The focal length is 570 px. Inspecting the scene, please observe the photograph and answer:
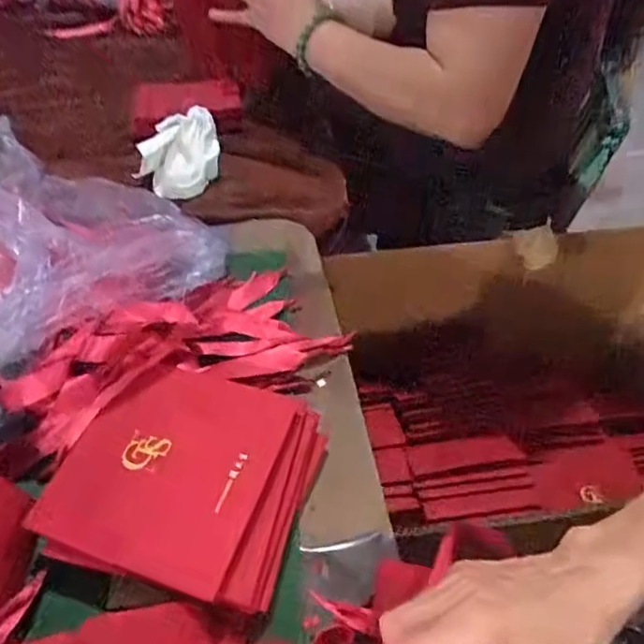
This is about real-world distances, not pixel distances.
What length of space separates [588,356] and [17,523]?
0.747 m

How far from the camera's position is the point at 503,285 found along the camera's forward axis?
0.751m

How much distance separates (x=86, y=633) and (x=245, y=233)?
15.61 inches

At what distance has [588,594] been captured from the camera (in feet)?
0.958

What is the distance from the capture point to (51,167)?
0.666 metres

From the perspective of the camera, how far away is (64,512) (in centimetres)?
36.5

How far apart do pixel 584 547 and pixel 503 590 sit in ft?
0.186

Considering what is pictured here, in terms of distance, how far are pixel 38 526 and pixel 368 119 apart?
22.34 inches

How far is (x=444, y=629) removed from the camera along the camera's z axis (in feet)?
0.961

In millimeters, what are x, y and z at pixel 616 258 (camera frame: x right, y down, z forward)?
(377, -81, 723)

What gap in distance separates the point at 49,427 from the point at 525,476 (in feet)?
1.756

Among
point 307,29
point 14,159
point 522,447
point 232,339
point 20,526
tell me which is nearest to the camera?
point 20,526

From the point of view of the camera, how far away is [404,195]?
809 millimetres

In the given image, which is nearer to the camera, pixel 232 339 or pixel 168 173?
pixel 232 339

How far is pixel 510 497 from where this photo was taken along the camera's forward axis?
673mm

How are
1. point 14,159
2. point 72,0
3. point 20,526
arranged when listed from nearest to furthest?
point 20,526
point 14,159
point 72,0

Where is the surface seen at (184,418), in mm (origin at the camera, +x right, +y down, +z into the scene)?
(-97, 69, 400)

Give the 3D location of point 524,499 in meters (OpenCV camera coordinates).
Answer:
(0.241, 0.211, 0.672)

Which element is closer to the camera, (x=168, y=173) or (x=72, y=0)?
(x=168, y=173)

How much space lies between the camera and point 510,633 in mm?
284

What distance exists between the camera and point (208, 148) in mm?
661

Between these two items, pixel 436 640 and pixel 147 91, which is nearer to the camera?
pixel 436 640

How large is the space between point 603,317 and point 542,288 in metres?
0.116
